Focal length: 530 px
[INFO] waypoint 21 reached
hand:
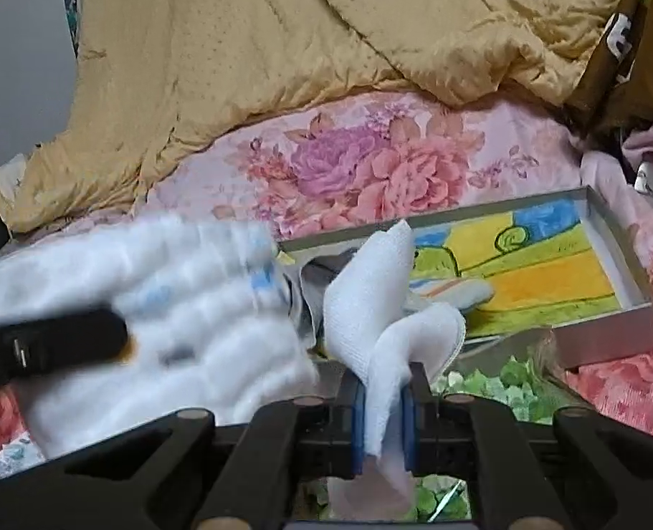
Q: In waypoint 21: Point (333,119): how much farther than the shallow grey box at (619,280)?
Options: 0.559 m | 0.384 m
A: 0.384 m
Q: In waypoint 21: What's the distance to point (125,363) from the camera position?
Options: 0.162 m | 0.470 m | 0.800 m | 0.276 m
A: 0.162 m
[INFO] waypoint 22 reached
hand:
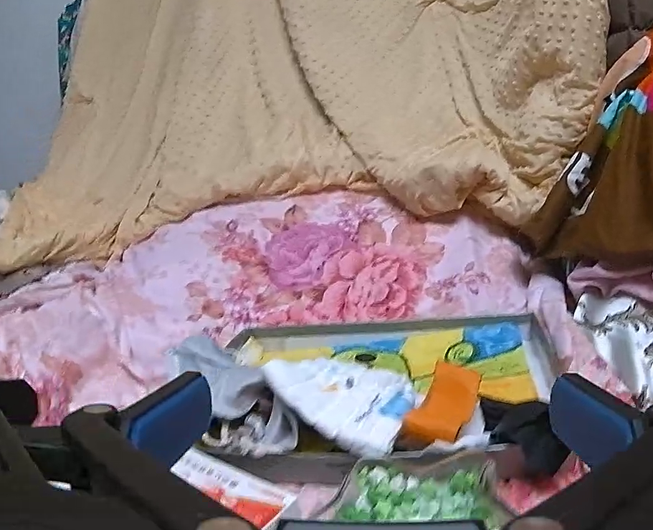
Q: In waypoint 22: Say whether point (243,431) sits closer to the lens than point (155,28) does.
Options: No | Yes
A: Yes
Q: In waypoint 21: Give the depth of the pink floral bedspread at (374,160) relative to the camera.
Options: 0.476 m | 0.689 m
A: 0.689 m
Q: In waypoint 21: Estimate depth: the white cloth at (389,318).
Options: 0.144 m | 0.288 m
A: 0.144 m
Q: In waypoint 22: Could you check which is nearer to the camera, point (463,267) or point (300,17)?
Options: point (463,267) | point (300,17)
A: point (463,267)
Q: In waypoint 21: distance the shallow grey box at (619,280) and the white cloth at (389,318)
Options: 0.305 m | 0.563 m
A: 0.305 m
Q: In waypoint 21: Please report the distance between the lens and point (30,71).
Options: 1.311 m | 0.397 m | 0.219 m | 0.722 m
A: 1.311 m
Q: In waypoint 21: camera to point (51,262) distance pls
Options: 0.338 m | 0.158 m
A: 0.158 m
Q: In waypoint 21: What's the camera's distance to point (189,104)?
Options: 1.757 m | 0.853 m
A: 0.853 m
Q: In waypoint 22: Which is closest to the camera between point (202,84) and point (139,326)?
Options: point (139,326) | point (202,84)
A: point (139,326)
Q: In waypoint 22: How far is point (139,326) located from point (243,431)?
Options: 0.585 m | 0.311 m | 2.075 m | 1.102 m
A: 0.311 m
